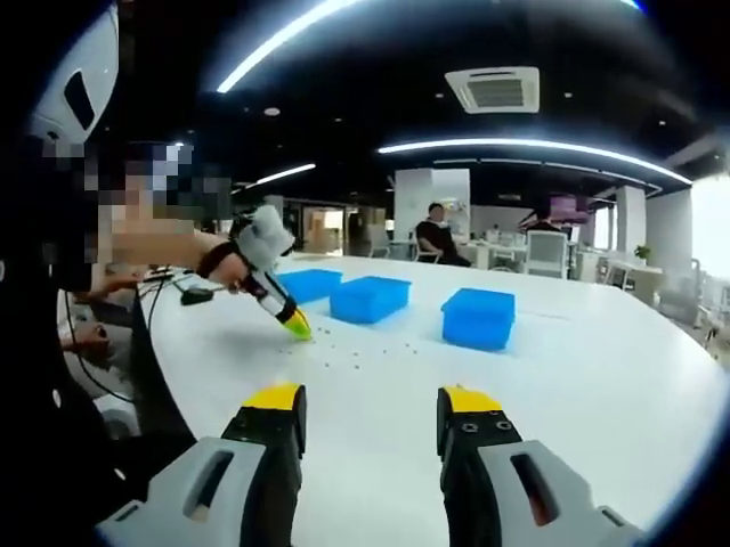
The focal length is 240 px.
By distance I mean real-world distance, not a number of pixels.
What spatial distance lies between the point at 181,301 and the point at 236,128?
3.523 meters

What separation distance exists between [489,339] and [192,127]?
13.262 feet

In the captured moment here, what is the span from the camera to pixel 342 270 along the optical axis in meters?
1.015

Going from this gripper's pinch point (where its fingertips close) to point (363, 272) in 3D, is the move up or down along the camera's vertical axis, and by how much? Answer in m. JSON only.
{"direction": "up", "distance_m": 0.070}

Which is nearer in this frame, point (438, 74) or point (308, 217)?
point (438, 74)

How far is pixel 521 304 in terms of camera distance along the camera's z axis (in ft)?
1.764

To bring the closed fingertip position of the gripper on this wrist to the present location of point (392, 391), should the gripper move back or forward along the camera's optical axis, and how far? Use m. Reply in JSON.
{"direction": "forward", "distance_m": 0.120}

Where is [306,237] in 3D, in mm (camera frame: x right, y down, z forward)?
(-1288, -787, 4694)

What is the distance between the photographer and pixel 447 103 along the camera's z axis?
2191 mm

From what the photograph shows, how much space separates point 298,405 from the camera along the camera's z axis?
0.289ft

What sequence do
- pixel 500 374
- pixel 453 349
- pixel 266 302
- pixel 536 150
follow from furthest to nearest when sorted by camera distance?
pixel 536 150 → pixel 453 349 → pixel 266 302 → pixel 500 374

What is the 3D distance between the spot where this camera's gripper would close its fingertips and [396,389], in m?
0.146

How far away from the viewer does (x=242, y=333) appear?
376 millimetres

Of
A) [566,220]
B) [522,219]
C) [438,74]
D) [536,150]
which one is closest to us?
[438,74]

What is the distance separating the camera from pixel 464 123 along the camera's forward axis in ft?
8.575

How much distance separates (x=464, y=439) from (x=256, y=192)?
17.560 feet

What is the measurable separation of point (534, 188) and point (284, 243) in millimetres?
5412

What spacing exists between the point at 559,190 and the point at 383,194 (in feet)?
12.596

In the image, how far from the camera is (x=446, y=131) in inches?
116.83

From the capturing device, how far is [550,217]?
2.208 metres

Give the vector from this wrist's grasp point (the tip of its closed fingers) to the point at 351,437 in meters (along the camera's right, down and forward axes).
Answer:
(-0.028, 0.087, 0.052)

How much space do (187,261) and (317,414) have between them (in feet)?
0.848

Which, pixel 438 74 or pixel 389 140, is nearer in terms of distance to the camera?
pixel 438 74

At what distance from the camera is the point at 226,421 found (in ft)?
0.572

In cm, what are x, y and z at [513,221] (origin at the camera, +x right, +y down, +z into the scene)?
(301.5, -115.6, 432.6)

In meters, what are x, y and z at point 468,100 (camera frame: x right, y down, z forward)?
(1.053, -1.893, 1.918)

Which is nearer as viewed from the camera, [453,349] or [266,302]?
[266,302]
